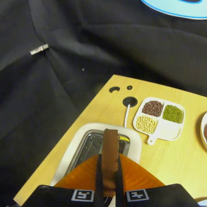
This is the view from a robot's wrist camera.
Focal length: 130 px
Please report the distance between the lens and the toaster @ (91, 144). Measure in cm. A rough figure will do. Digits only.
22
What distance is point (105, 125) from the camera at in cm? A rough figure will do. Digits only.
22
Range to the tabletop @ (182, 164) in cm? A rough figure will do. Digits only.
25
What's the range from the camera to the white tray @ (170, 132) in cm? A rough figure will do. Digits only.
32
